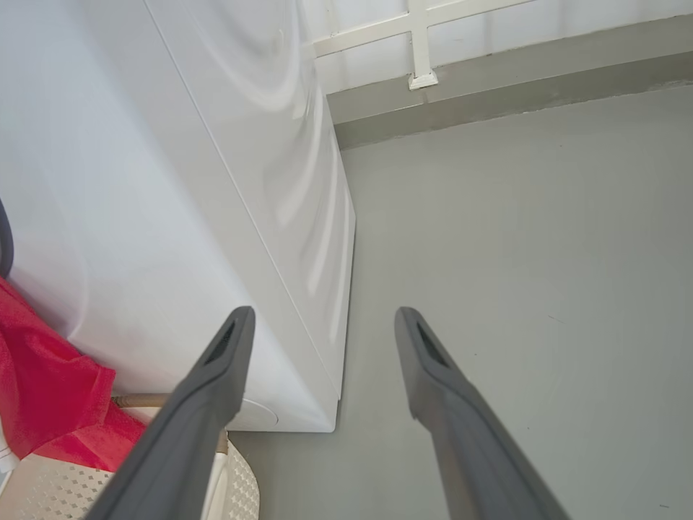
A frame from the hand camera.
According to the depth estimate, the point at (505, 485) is 2.2 in from the camera.
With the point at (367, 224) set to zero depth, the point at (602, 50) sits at 5.0 in.
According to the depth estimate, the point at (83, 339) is 11.6 in from the camera.
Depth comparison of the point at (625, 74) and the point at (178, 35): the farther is the point at (625, 74).
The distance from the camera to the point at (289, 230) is 13.0 in.
